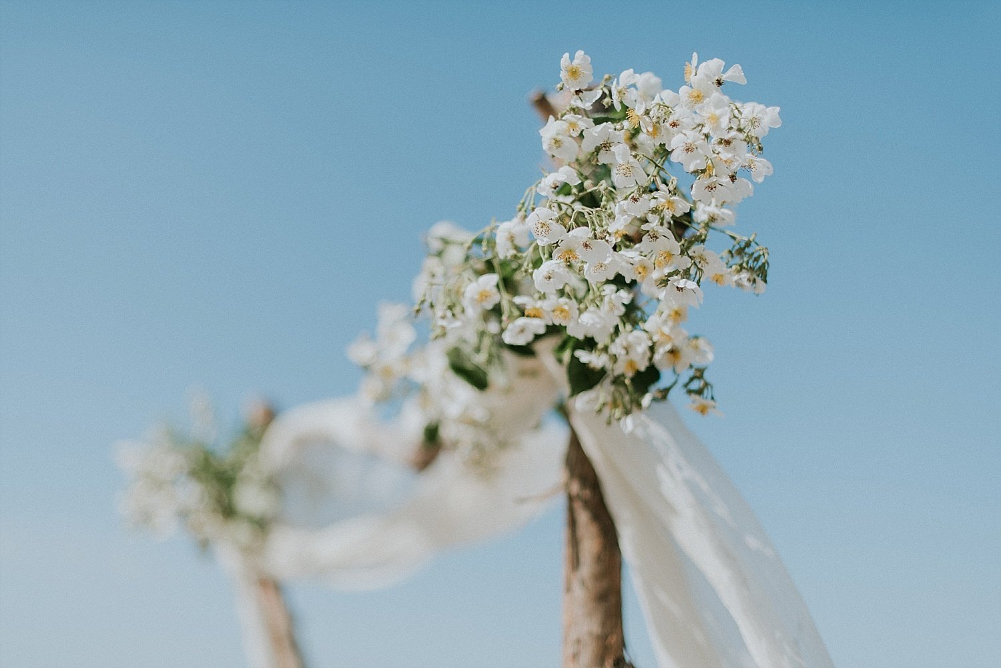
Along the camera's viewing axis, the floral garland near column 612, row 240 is 42 inches out.
